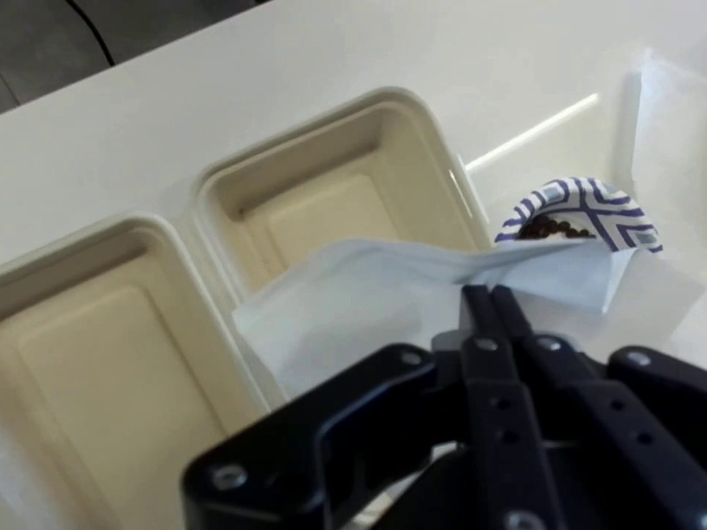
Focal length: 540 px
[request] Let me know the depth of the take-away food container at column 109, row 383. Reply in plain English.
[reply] 32.9cm from the camera.
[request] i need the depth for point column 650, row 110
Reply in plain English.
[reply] Roughly 43.1cm from the viewpoint.
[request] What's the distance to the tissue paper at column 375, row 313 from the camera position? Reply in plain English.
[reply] Somewhere near 17.7cm.
